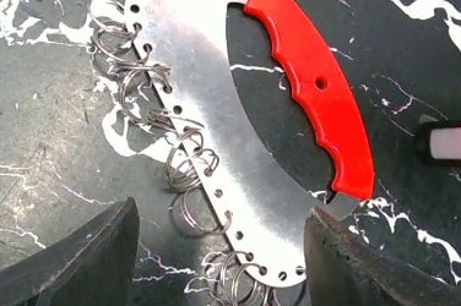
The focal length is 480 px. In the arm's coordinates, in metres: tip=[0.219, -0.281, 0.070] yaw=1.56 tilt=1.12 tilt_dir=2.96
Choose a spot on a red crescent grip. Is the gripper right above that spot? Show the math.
Red crescent grip: pixel (313, 100)
Where the gripper would land: (176, 231)
Error right in the picture ≈ 0.062 m
Error up in the picture ≈ 0.062 m
Picture right, in the arm's axes = (cos(yaw), sin(yaw)) = (cos(1.56), sin(1.56)) = (0.011, 1.000)
Picture up, in the arm's axes = (-sin(yaw), cos(yaw)) = (-1.000, 0.011)
Move = error right · picture right + error up · picture up = 0.062 · (0.011, 1.000) + 0.062 · (-1.000, 0.011) = (-0.061, 0.063) m
New position = tip + move = (0.219, -0.281) + (-0.061, 0.063) = (0.158, -0.218) m
Distance to move = √((-0.061)² + 0.063²) = 0.088 m
Lined up (within 0.02 m)? 0.088 ≥ 0.02, so no
